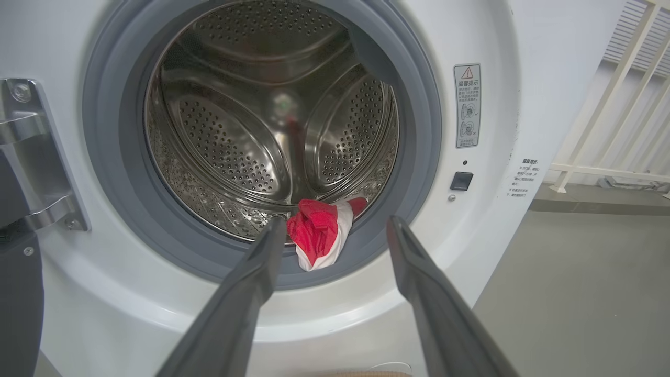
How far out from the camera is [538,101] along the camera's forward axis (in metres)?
0.247

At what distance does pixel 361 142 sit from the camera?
627 millimetres

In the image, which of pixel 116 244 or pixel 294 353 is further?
pixel 294 353

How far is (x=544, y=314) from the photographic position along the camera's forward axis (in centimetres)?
76.9

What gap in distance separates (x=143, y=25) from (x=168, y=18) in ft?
0.064

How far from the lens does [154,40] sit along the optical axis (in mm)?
196

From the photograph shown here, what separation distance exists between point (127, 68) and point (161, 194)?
6.23 inches

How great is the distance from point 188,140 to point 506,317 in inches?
39.57

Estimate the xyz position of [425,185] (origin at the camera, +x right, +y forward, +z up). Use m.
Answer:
(0.104, 0.294, 0.019)

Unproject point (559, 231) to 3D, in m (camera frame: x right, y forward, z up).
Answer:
(1.127, 1.248, -0.146)

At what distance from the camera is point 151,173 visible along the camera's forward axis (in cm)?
29.8

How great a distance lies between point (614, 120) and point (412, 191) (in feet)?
5.657

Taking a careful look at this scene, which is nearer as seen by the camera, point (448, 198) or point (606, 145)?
point (448, 198)

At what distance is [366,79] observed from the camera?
0.536 meters

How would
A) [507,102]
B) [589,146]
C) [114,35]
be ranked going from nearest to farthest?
[114,35] < [507,102] < [589,146]

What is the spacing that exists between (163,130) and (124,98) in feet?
1.233

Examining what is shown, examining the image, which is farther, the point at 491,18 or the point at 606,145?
the point at 606,145

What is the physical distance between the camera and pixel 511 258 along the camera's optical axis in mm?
1007

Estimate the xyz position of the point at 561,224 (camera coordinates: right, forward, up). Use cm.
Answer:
(119.7, 131.3, -11.7)

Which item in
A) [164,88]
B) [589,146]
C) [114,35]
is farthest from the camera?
[589,146]

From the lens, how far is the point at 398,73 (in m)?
0.233

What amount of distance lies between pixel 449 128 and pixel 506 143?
2.59 inches

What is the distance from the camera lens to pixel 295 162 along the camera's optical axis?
2.095 ft
